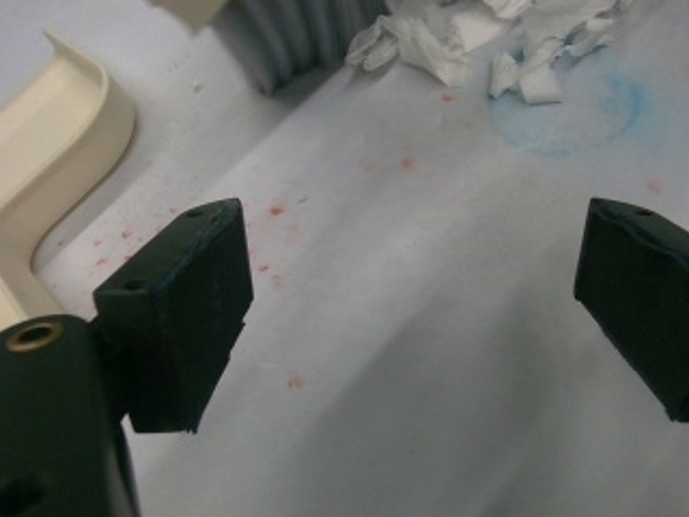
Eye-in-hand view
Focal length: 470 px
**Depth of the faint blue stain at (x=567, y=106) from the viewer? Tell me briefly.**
I'd estimate 0.138 m.

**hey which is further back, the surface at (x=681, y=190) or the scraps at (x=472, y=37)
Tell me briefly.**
The scraps at (x=472, y=37).

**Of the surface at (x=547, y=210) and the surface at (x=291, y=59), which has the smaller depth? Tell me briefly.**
That's the surface at (x=547, y=210).

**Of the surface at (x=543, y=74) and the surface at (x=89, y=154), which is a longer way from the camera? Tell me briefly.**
The surface at (x=89, y=154), by depth.

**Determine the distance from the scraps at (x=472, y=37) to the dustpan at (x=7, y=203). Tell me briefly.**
Best guess: 0.171 m.

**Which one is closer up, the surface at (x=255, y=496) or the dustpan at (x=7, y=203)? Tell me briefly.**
Going with the surface at (x=255, y=496).

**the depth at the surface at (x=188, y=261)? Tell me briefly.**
I'd say 0.075 m.

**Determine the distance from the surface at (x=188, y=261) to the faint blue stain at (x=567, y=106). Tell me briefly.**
I get 0.122 m.

